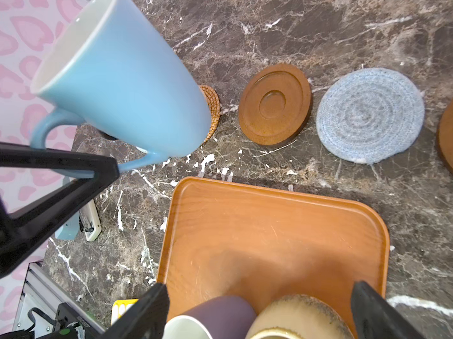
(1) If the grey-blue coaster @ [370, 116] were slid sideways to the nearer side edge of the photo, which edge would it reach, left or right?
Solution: right
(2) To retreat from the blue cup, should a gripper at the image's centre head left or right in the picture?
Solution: right
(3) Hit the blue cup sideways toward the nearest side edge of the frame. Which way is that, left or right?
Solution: left
